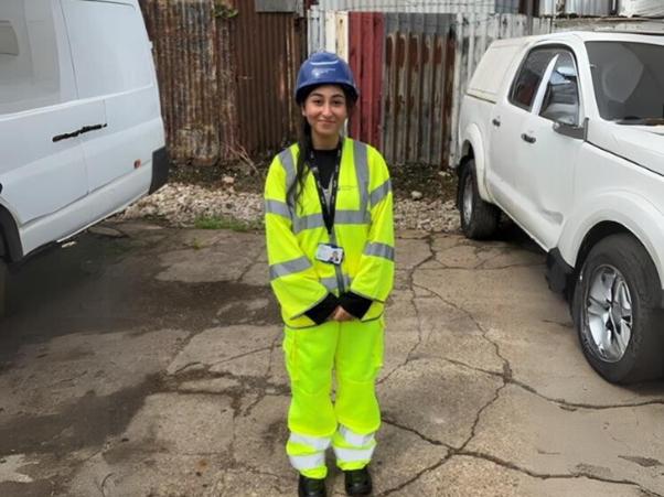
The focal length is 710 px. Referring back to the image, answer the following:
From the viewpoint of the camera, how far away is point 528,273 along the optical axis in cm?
561

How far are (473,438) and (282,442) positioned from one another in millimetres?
893

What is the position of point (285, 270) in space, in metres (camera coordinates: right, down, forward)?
(-0.17, 0.08, 2.62)

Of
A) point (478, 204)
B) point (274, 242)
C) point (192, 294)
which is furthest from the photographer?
point (478, 204)

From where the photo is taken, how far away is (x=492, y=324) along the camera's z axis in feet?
15.2

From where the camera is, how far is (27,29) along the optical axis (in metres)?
4.41

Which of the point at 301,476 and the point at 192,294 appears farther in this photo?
the point at 192,294

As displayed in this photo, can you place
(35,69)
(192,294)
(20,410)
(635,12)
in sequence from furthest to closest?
1. (635,12)
2. (192,294)
3. (35,69)
4. (20,410)

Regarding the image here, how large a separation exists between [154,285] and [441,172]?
4.47 m

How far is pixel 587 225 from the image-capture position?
3949mm

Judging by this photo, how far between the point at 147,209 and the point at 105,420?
175 inches

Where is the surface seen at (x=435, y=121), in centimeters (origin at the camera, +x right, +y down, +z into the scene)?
(127, -156, 878)

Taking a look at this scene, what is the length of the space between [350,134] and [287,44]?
53.6 inches

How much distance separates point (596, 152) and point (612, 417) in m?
1.44

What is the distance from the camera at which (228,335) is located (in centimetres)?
453

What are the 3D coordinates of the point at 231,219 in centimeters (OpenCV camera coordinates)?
(-103, -29, 729)

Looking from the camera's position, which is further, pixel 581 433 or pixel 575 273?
pixel 575 273

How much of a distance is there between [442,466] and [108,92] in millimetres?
3725

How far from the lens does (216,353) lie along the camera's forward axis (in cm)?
427

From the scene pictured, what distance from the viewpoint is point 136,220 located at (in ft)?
24.2

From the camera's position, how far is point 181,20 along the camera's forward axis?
343 inches

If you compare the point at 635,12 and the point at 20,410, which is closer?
the point at 20,410

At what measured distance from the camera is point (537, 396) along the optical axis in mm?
3729
